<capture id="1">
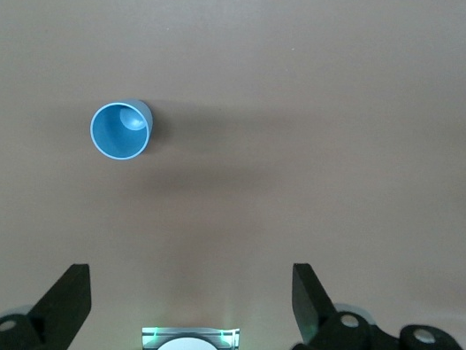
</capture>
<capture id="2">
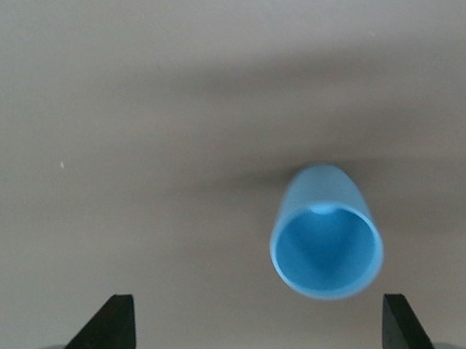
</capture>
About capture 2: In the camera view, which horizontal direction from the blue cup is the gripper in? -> Left
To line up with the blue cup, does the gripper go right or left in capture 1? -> Left
